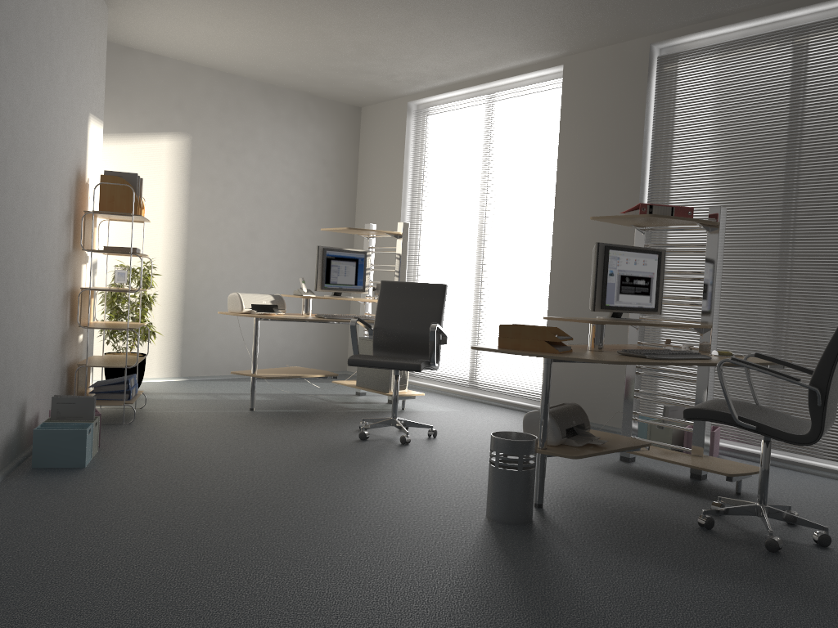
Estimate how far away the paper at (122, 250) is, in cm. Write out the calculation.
Edge pixels: (103, 249), (140, 251)
Actual span: about 26.4 cm
Span in the image = sqrt((140 - 103)^2 + (251 - 249)^2) = 37 px
Focal length: about 730 px
Distance = focal length * actual span / span in the image = 730 * 26.4 / 37 = 520.9 cm
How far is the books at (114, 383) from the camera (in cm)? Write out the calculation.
Edge pixels: (91, 386), (138, 385)
Actual span: about 32.1 cm
Span in the image = sqrt((138 - 91)^2 + (386 - 385)^2) = 47 px
Distance = focal length * actual span / span in the image = 730 * 32.1 / 47 = 498.6 cm
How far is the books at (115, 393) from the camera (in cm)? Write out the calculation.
Edge pixels: (95, 396), (137, 391)
Actual span: about 29.5 cm
Span in the image = sqrt((137 - 95)^2 + (396 - 391)^2) = 42 px
Distance = focal length * actual span / span in the image = 730 * 29.5 / 42 = 512.7 cm
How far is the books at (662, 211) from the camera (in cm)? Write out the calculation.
Edge pixels: (621, 212), (693, 217)
Actual span: about 41.2 cm
Span in the image = sqrt((693 - 621)^2 + (217 - 212)^2) = 72 px
Distance = focal length * actual span / span in the image = 730 * 41.2 / 72 = 417.7 cm
